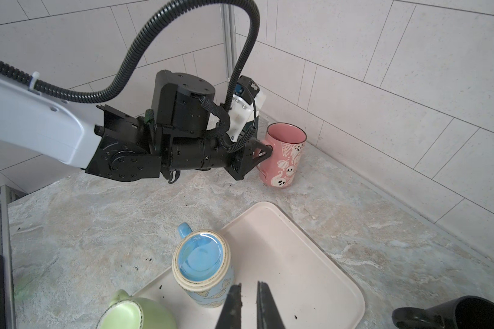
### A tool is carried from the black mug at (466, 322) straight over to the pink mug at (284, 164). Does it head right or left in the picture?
left

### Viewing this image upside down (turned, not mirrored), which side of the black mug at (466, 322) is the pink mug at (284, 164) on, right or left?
right

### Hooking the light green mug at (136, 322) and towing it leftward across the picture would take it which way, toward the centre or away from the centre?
away from the centre

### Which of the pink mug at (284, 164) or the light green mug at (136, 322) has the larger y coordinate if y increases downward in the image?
the light green mug

